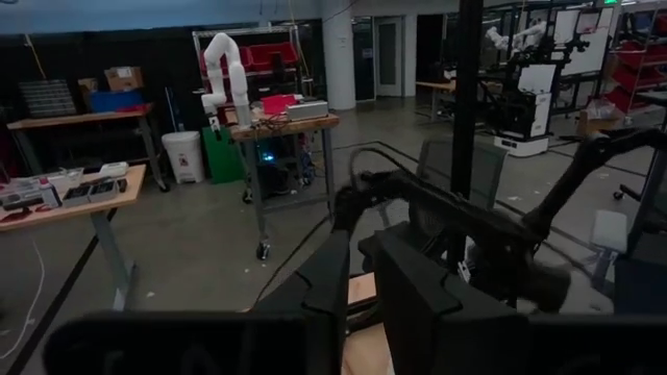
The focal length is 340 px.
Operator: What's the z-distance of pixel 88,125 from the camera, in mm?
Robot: 4279
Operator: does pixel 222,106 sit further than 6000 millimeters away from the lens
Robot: no
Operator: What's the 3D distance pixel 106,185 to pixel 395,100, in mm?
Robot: 6295
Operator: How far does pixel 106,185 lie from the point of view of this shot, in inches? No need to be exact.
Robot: 80
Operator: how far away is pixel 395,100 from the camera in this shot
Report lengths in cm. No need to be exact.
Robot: 737
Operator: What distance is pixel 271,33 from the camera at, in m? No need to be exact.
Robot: 4.89
